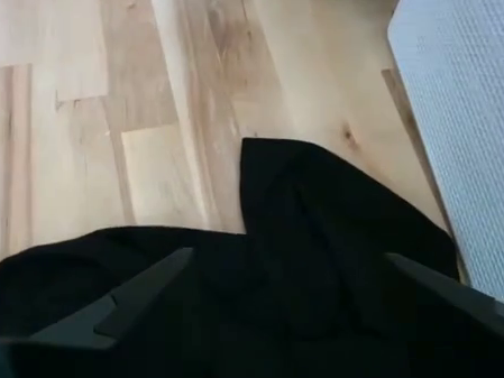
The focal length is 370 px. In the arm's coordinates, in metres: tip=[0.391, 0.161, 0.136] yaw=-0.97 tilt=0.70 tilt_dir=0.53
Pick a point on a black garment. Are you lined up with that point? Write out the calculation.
Black garment: at (322, 224)
Where the gripper would land if lowered vertically: (260, 301)
Gap right in the image: about 0.044 m
Gap up in the image: about 0.051 m
Image right, in the arm's axes = (cos(yaw), sin(yaw)) = (cos(-0.97), sin(-0.97)) = (0.565, -0.825)
Image up, in the arm's axes = (-sin(yaw), cos(yaw)) = (0.825, 0.565)
Move = gap right * image right + gap up * image up = 0.044 * (0.565, -0.825) + 0.051 * (0.825, 0.565) = (0.067, -0.007) m
Goal = tip + move = (0.391, 0.161) + (0.067, -0.007) = (0.458, 0.154) m
Distance to move = sqrt(0.067^2 + (-0.007)^2) = 0.067 m
Lined up (within 0.02 m)? 0.067 >= 0.02, so no
